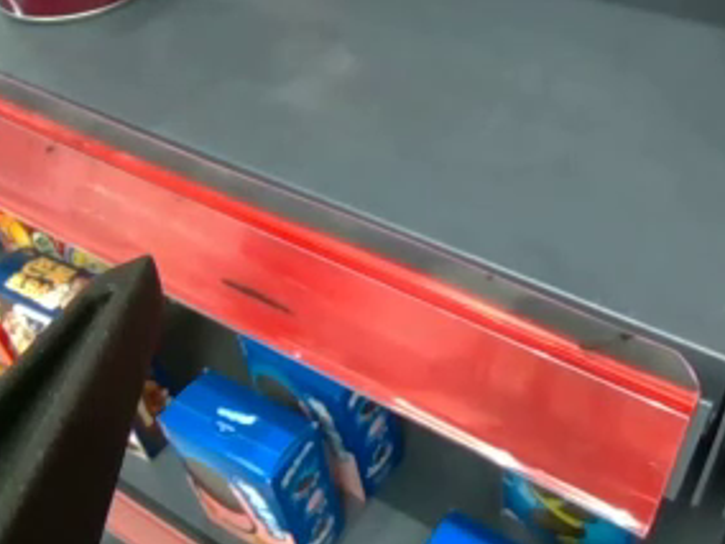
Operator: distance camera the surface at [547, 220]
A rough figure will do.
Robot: About 22 cm
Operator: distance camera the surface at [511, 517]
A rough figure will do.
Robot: About 58 cm
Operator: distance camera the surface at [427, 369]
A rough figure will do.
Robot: About 23 cm
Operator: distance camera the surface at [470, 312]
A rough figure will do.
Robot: About 21 cm
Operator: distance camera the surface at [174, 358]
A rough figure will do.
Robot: About 66 cm
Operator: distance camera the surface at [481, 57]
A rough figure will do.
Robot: About 28 cm
